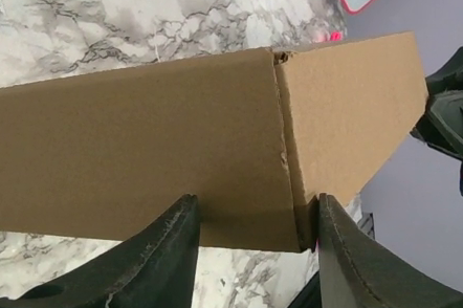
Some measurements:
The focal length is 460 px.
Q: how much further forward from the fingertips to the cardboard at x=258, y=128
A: About 1.0 cm.
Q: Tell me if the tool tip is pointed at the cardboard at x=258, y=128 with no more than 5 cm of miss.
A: Yes
